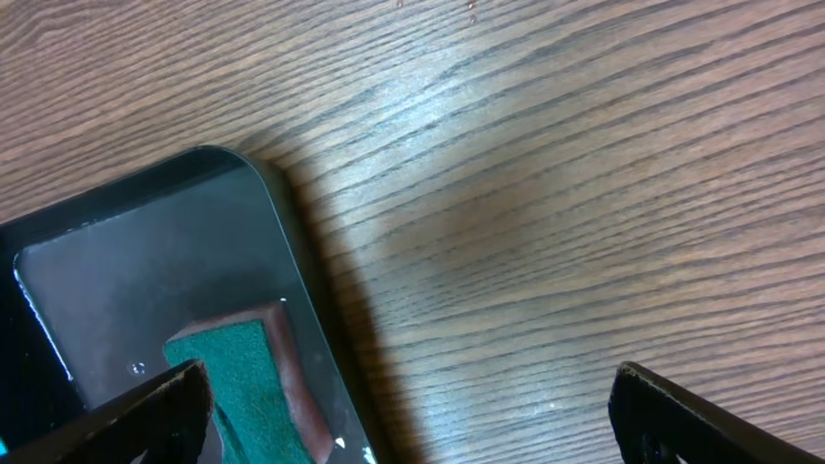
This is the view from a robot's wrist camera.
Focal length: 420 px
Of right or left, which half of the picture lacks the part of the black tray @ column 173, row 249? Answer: right
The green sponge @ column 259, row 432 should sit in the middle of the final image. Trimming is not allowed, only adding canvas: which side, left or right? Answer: left
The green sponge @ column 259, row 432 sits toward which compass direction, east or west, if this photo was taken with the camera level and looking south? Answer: east
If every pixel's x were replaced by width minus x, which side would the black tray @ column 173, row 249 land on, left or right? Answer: right
